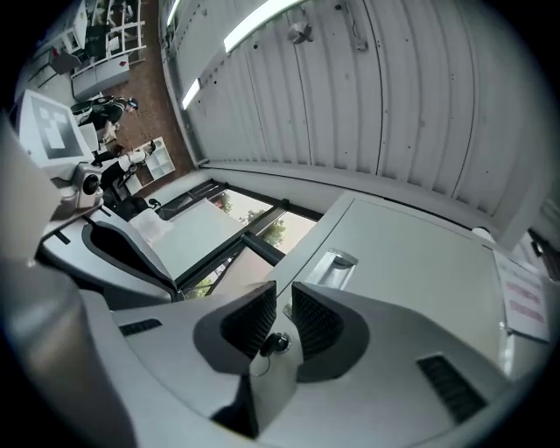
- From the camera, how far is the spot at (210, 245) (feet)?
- roughly 4.6 ft
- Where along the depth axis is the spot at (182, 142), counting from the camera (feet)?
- roughly 10.3 ft
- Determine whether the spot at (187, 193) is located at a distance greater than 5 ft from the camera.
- yes
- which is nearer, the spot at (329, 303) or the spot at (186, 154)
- the spot at (329, 303)
